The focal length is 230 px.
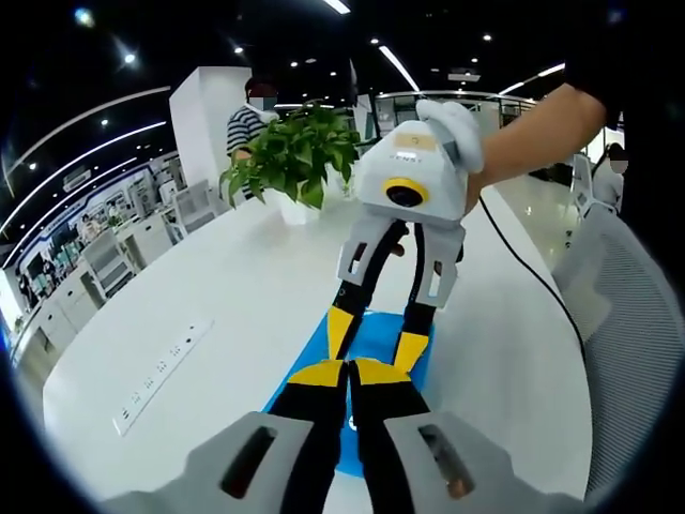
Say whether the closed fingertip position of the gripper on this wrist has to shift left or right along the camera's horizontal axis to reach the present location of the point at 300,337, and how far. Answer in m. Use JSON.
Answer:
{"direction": "left", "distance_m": 0.069}

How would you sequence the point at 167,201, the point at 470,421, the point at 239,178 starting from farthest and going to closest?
the point at 167,201
the point at 239,178
the point at 470,421

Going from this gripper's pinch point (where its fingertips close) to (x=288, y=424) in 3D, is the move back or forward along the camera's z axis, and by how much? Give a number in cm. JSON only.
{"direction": "back", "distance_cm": 6.4}

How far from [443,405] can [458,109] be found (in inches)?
10.03

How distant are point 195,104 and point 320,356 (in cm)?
351.8

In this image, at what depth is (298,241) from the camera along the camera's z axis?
55.7cm

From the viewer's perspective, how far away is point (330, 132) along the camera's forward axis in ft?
1.672

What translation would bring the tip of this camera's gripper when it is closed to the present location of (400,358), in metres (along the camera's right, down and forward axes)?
(0.035, 0.014, 0.033)

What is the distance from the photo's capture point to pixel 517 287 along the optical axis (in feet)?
0.962

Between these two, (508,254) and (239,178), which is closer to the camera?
(508,254)

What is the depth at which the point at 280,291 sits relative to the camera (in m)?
0.390

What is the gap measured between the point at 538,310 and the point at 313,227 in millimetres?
562

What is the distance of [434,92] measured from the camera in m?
4.356

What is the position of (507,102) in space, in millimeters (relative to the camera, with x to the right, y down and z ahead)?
(4145, -4025, 3662)

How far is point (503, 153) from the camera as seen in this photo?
0.547ft

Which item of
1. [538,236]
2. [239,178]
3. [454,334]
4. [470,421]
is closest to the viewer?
[470,421]

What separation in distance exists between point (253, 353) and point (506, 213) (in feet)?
2.270

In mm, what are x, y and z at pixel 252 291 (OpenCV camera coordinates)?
(-182, 64, 403)

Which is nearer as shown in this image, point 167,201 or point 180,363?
point 180,363

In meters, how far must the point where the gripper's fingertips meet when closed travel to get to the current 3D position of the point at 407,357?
0.053

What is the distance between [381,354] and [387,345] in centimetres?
1.5

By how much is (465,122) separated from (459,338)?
243 mm

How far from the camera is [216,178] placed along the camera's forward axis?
8.485 feet

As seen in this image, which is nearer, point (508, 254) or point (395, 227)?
point (395, 227)

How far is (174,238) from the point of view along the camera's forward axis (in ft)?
6.594

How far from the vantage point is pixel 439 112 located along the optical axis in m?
0.112

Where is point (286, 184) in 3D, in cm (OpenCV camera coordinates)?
(-14.4, -17.2, 50.0)
